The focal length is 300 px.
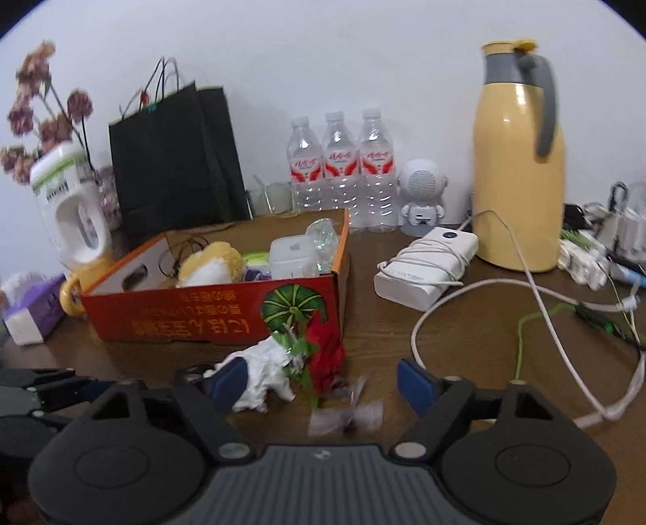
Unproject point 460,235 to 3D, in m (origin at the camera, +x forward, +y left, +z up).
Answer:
(0.363, -0.179, 0.073)

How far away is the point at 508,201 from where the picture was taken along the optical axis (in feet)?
1.03

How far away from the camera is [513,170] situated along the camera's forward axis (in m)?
0.29

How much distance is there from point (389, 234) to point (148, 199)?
18.44 inches

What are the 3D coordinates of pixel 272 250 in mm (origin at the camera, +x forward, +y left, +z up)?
(277, 49, 38)

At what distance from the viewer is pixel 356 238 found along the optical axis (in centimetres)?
52.4

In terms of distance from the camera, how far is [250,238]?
1.535 feet

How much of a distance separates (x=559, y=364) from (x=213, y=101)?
633mm

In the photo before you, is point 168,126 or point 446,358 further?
point 168,126

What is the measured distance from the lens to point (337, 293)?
0.25 m

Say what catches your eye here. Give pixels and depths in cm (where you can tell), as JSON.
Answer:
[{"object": "clear wrapper", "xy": [347, 416]}, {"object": "white jug", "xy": [73, 210], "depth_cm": 35.8}, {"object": "artificial red flower", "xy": [323, 355], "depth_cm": 19.8}, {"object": "black bag", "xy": [170, 162], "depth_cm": 45.4}, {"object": "red cardboard box", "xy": [202, 315], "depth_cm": 27.0}, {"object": "yellow thermos", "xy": [521, 162], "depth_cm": 28.0}]

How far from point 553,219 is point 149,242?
0.61m

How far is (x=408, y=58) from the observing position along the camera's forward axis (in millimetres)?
406

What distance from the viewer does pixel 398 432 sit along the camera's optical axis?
7.09 inches

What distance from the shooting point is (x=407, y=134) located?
18.96 inches

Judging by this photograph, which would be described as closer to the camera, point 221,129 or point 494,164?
point 494,164

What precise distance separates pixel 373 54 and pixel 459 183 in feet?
0.97

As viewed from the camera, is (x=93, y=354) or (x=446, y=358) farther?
(x=93, y=354)
